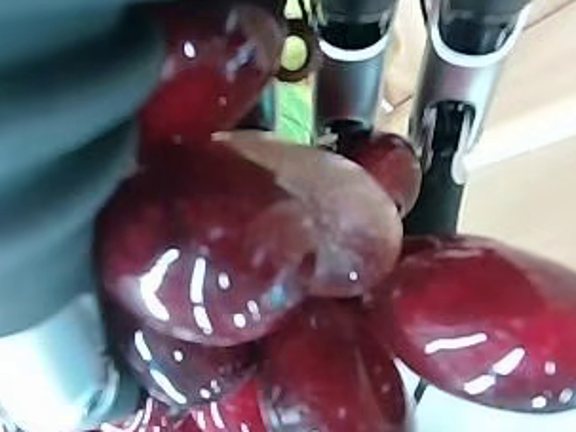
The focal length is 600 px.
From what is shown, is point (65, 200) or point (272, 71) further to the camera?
point (272, 71)

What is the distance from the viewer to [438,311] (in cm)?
8.5

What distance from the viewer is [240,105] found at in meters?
0.085

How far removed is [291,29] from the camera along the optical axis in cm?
13.2

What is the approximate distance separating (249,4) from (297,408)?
0.179 ft

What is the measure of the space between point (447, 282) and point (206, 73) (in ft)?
0.143

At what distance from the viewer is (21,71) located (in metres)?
0.049

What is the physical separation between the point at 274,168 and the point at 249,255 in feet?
0.068

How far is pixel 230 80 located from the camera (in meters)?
0.081

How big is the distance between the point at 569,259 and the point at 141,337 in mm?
126

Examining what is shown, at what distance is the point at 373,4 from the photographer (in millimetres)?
121

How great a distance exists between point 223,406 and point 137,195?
4.2 cm

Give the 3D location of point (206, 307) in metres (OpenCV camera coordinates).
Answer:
(-0.009, 0.010, 0.068)

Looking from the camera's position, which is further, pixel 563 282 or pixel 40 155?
pixel 563 282

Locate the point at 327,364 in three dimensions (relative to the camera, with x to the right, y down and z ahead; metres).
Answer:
(0.006, 0.022, 0.086)

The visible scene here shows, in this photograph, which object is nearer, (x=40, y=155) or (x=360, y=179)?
(x=40, y=155)

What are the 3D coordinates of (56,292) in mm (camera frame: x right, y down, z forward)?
(-25, 8, 64)

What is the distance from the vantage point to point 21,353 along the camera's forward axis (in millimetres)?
67

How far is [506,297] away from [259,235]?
38mm

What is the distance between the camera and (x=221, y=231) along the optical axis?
0.067 m

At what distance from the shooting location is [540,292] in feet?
0.275
